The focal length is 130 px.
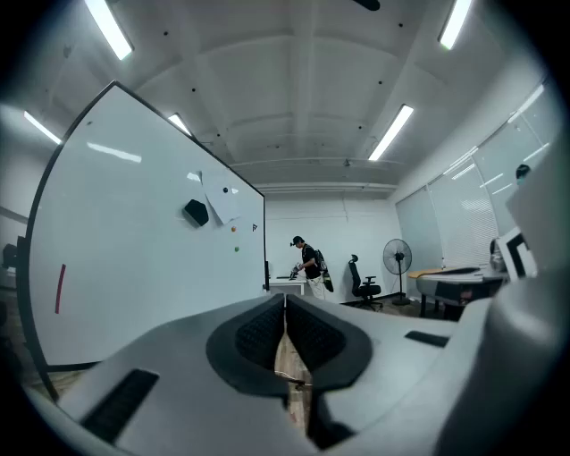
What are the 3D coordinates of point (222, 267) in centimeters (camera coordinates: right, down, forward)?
(-32.8, 21.1, 66.0)

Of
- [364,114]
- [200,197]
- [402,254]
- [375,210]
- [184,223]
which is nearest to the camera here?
[184,223]

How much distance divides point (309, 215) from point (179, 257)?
10.426 feet

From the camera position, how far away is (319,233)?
3.281 meters

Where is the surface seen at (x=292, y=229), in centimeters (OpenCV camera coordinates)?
(18.9, 3.4, 334.1)

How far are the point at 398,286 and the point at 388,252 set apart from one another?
1064 mm

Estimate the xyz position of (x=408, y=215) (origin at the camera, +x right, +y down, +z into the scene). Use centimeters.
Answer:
(309.3, -30.1, 267.3)

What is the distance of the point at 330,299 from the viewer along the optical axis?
113.84 inches

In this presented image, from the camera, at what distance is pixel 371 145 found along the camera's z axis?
283.2 cm

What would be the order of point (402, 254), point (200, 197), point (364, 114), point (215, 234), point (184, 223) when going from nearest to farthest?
point (184, 223) < point (200, 197) < point (215, 234) < point (364, 114) < point (402, 254)

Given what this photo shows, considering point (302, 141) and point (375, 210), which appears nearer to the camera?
point (302, 141)

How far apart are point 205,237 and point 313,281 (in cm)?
236.1

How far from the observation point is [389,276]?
9.478 ft

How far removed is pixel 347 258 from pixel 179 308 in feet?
11.003

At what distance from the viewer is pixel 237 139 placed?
2.729 m

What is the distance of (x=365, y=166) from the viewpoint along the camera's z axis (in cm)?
306.3

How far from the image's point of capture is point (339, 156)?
11.008 ft

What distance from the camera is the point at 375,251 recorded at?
3.071 metres

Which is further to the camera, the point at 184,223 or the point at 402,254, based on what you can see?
the point at 402,254

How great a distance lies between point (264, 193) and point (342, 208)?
208.7 cm

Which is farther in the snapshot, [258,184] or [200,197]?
[258,184]

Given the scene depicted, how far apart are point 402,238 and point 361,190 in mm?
1734

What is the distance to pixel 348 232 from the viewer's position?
3249 millimetres
